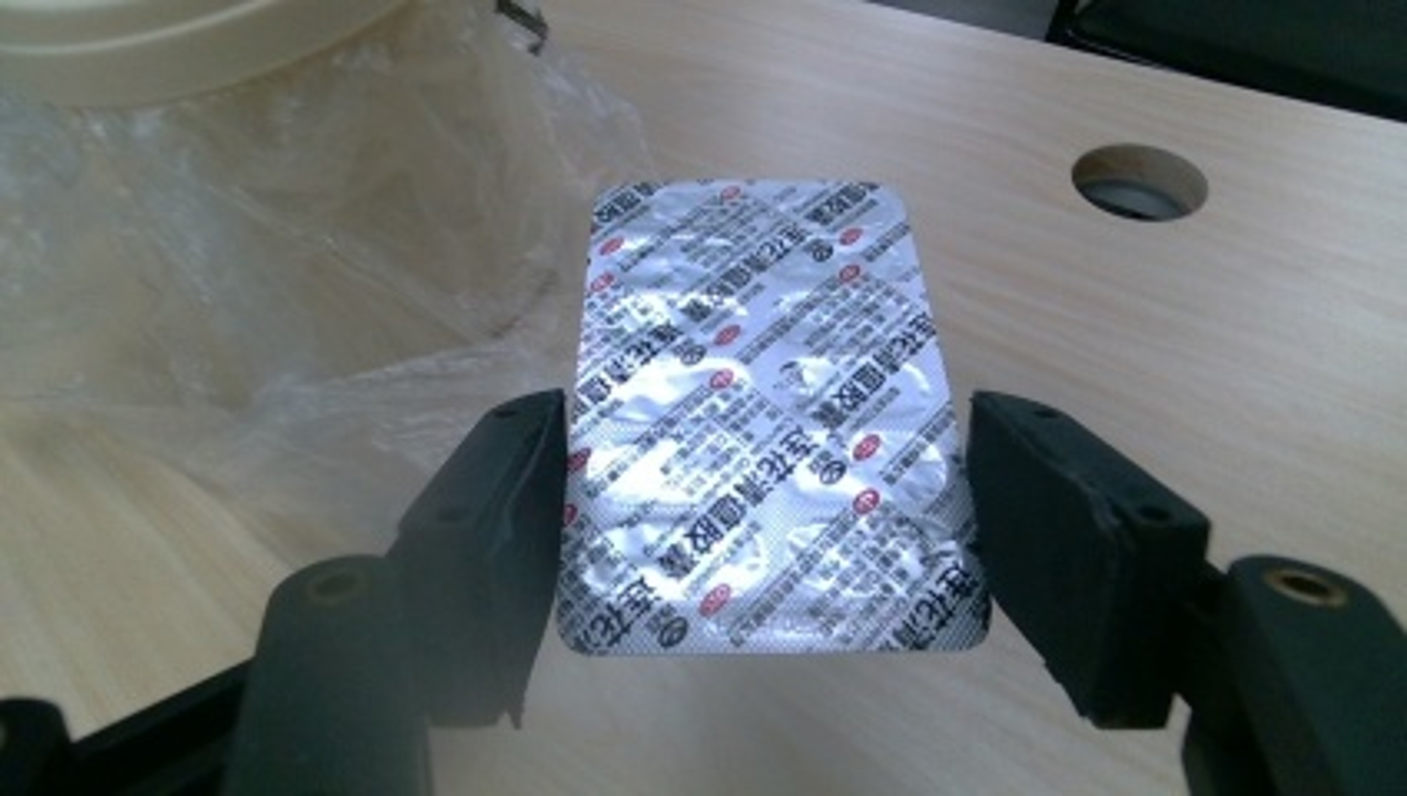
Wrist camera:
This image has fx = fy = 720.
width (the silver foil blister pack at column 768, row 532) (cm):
4.9
